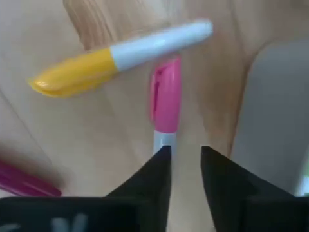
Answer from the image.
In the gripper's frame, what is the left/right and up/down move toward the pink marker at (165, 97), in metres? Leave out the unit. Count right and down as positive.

-0.011, -0.027

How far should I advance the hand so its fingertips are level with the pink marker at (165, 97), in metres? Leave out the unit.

0.012

